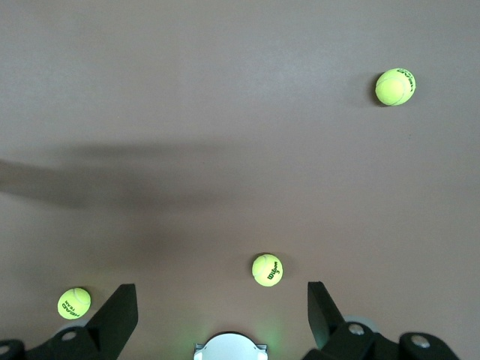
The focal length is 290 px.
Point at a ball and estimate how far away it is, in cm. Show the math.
Location: (395, 85)
Endpoints: (383, 74), (408, 99)
Size in the image = sqrt((408 - 383)^2 + (99 - 74)^2) = 35 px
Physical size: about 6.4 cm
Distance = focal length * physical size / size in the image = 290 * 6.4 / 35 = 53.0 cm
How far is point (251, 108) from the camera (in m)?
0.589
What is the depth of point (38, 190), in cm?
64.5
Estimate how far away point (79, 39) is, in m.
0.561
